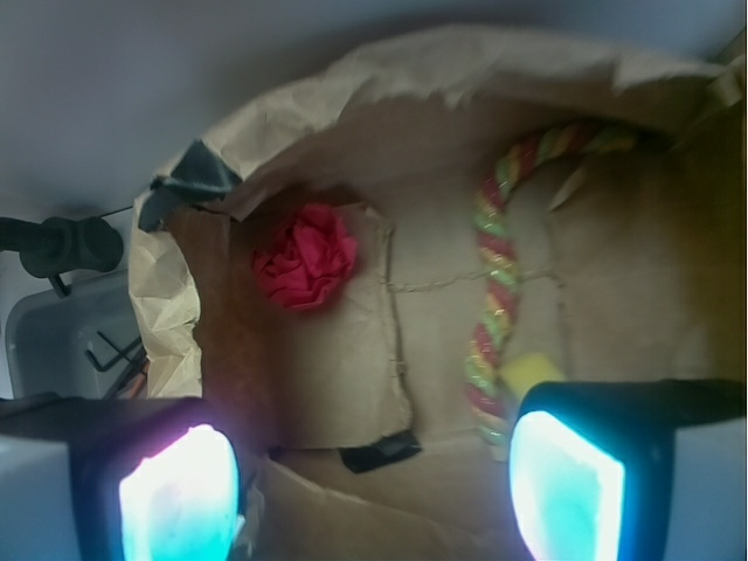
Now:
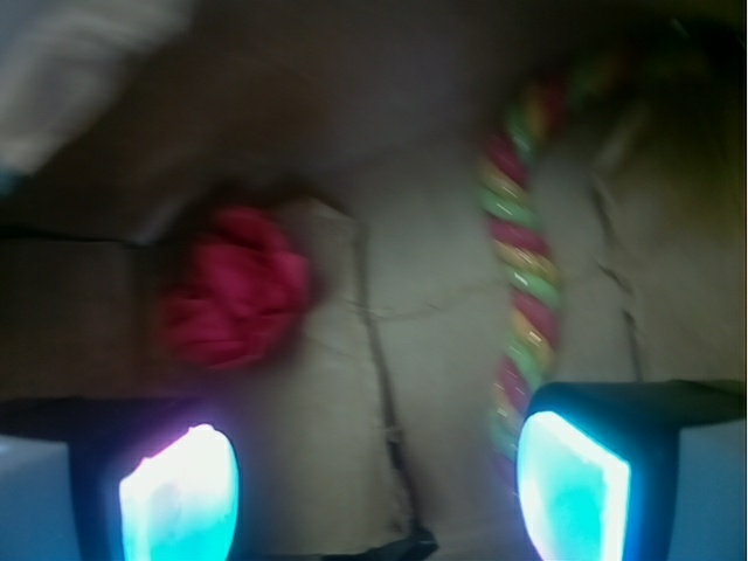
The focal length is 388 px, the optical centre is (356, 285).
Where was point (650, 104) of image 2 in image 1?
[591, 168]
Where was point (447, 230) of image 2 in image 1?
[449, 235]
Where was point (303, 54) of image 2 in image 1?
[378, 115]
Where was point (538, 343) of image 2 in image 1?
[502, 317]
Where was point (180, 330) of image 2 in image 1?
[273, 280]
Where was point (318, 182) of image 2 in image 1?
[365, 192]
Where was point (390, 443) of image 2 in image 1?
[400, 373]
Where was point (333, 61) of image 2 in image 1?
[395, 120]
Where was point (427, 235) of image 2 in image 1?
[436, 237]
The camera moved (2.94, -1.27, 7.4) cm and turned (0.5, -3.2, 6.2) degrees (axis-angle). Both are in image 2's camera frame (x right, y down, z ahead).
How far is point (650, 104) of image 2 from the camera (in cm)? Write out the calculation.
Match in image 1: (591, 168)
Lens distortion: too large to triangulate
Estimated depth ≈ 13.4 cm
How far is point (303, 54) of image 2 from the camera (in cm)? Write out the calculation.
Match in image 1: (378, 115)
Lens distortion: small
Without the rotation = (378, 115) rotated by (-0.5, 3.2, -6.2) degrees = (381, 116)
Parallax in x = 381 − 303 = 78 px
Pixels from centre = 381 − 356 = 25 px
Depth = (focal length × move right − pixels from centre × move ahead) / parallax = (388 × 2.94 − 25 × 7.4) / 78 = (1140.72 − 185) / 78 = 955.72 / 78 = 12.3 cm
